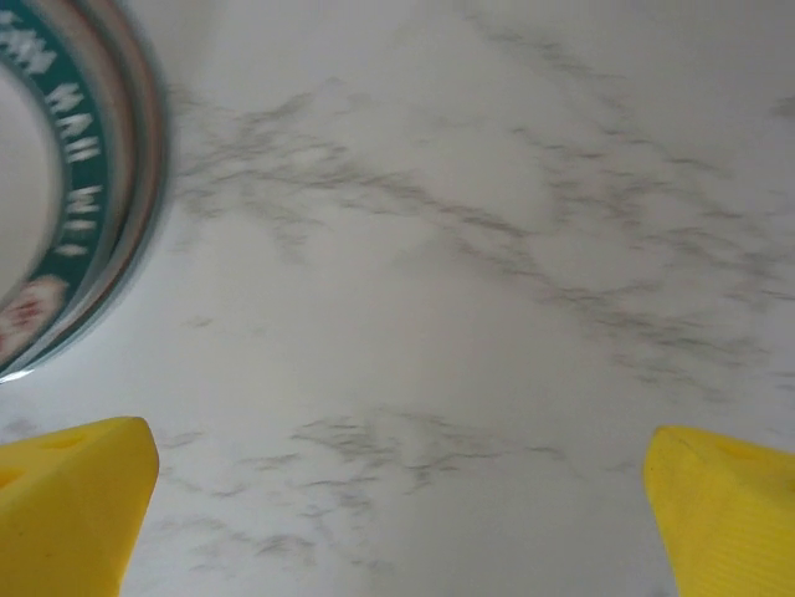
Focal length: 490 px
Suppose the arm on whichever side of the frame is closer handles the round plate located at <34, 55>. Is that the right-side arm? -> no
To tow the round plate located at <34, 55> further from the centre of the photo, which side of it should the rope be tied to, left or right? -> left
